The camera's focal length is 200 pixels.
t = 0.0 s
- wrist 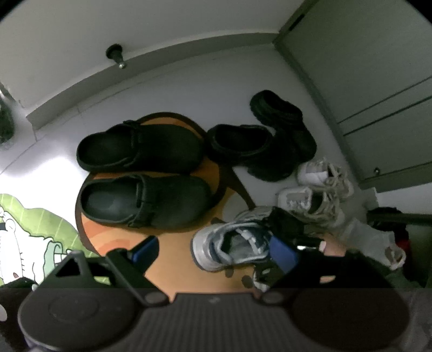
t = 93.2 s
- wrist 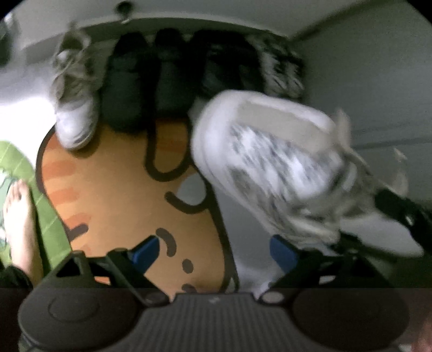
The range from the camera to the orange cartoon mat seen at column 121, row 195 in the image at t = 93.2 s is 39 cm.
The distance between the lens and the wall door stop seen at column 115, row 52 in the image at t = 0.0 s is 33 cm.
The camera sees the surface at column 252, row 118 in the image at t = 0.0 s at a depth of 56 cm.
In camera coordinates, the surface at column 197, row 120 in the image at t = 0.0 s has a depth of 50 cm.
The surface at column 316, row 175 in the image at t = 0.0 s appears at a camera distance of 51 cm.
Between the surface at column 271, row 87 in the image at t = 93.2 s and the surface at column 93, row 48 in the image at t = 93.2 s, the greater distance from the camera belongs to the surface at column 271, row 87 in the image at t = 93.2 s.
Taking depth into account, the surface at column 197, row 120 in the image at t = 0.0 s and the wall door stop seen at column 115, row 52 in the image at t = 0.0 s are 27 cm apart.
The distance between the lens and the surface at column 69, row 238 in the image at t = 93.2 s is 33 cm.
